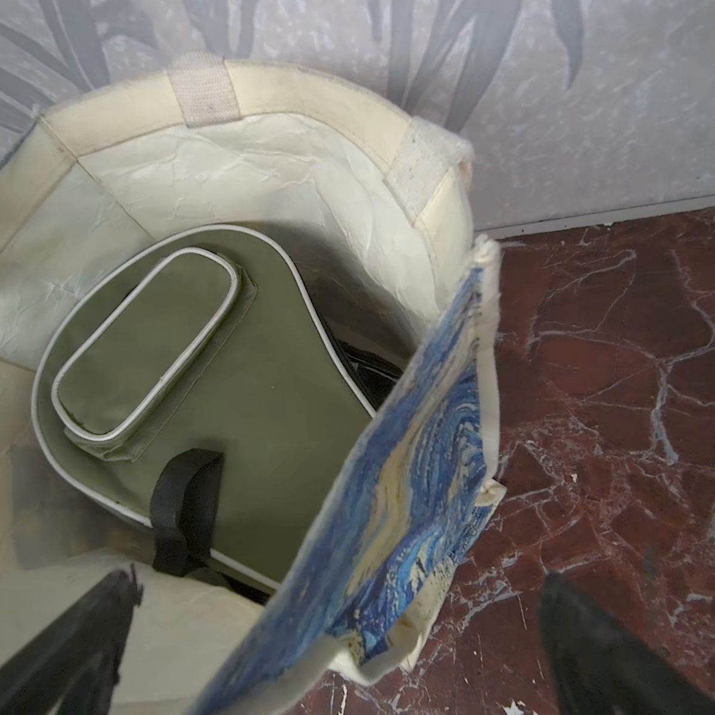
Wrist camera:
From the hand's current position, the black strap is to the left.
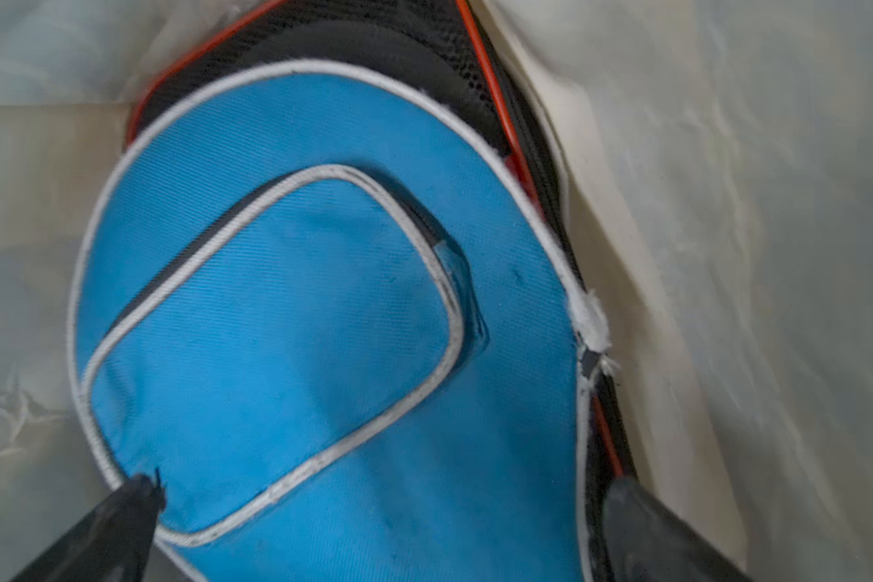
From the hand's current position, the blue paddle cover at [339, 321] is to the left.
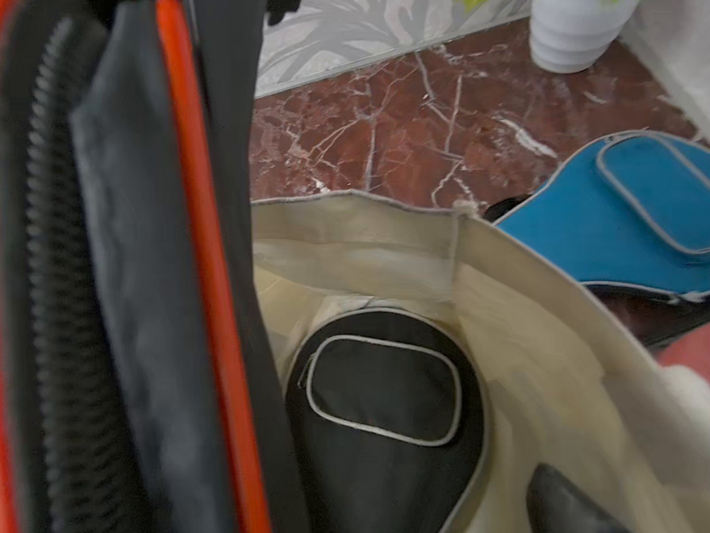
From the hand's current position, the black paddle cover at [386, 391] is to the right.
